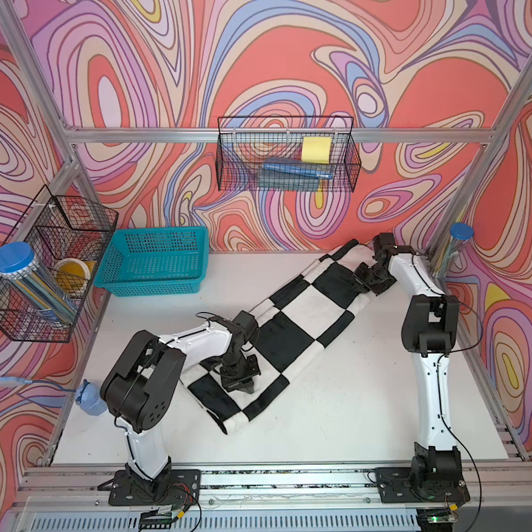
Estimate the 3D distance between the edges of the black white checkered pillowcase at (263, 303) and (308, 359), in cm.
23.0
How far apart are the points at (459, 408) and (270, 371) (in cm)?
51.2
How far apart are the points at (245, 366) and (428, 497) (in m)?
0.488
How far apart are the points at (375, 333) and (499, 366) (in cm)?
34.7
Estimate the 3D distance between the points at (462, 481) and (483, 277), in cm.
56.2
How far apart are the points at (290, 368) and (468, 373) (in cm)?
50.6
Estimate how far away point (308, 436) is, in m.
0.824
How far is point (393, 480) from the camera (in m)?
0.746
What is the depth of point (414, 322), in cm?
69.0
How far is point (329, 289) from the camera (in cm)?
110.2
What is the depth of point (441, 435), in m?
0.667
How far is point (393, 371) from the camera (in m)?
0.937
